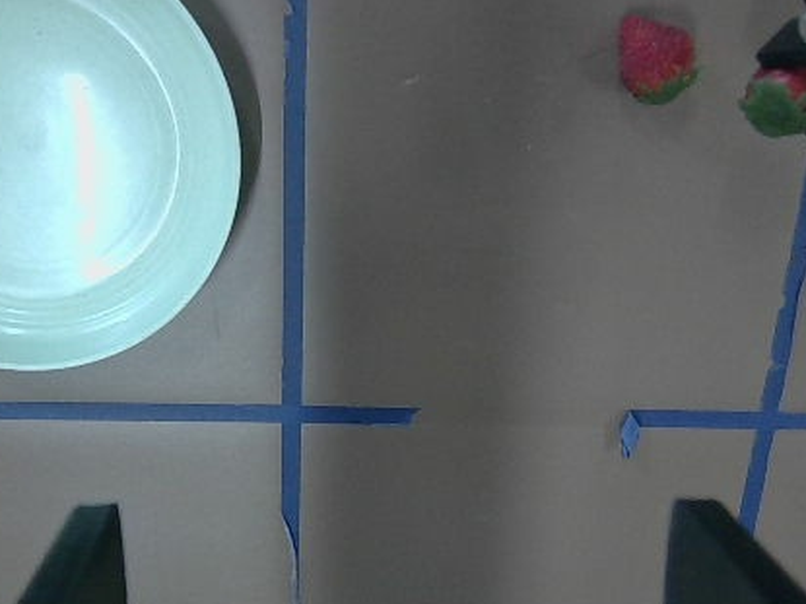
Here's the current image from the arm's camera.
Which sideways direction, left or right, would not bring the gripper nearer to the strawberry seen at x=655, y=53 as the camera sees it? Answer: left
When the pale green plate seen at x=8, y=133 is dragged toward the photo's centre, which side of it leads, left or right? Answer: right
